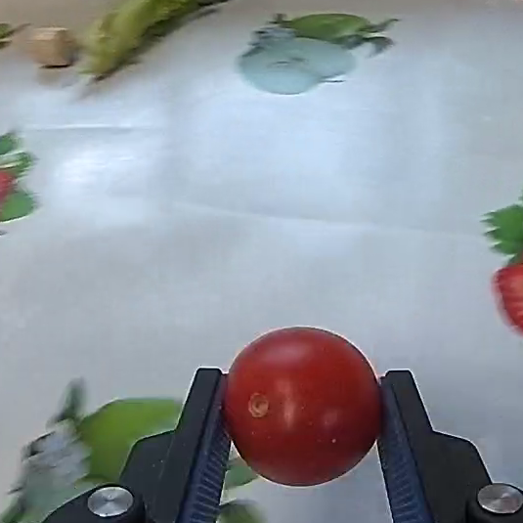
The camera sees the beige chunk at 52,46 at a depth of 33 cm.
The width of the red tomato at 302,395 is 3 cm.
The red tomato at 302,395 has a depth from the camera of 10 cm.
The red tomato at 302,395 and the beige chunk at 52,46 sit about 31 cm from each other.
